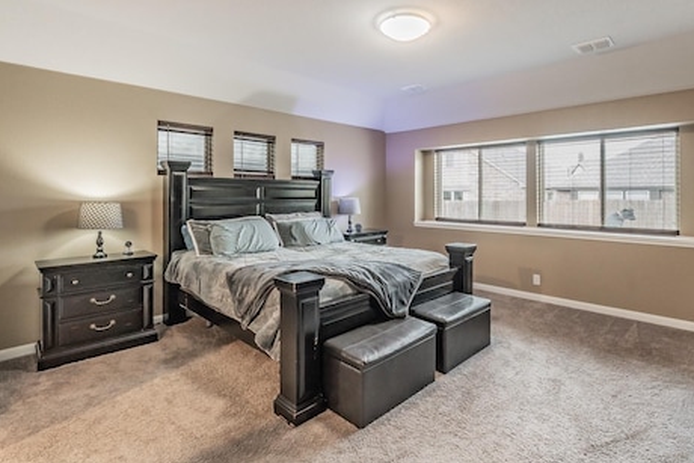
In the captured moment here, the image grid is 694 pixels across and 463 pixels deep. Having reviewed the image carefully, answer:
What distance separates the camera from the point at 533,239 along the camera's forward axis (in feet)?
15.6

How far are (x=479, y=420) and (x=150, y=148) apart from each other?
391 cm

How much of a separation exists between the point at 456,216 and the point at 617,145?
239cm

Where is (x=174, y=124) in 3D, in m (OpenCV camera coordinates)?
(-1.81, -1.15, 4.35)

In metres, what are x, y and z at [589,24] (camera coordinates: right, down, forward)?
(2.01, -1.71, 3.00)

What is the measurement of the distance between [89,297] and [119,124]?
1679mm

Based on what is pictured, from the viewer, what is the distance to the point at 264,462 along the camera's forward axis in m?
2.04

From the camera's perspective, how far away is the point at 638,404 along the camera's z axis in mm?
2341

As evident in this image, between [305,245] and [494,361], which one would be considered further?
[305,245]

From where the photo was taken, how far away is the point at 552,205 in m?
4.78

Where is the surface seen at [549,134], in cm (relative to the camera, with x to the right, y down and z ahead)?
(249, -118, 450)

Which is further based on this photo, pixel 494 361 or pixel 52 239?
pixel 52 239

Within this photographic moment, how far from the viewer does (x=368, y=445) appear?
6.95 ft

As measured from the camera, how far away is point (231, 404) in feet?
8.60

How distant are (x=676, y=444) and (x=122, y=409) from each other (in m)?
3.25

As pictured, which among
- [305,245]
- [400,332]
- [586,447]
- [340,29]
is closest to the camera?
[586,447]

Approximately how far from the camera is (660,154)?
390cm

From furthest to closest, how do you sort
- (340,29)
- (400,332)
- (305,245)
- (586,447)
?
(305,245), (340,29), (400,332), (586,447)

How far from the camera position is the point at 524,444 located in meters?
2.05

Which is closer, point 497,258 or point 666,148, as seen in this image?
point 666,148

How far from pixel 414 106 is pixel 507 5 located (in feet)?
9.20

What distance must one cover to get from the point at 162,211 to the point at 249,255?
1.15 metres

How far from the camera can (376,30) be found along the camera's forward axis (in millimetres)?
3370
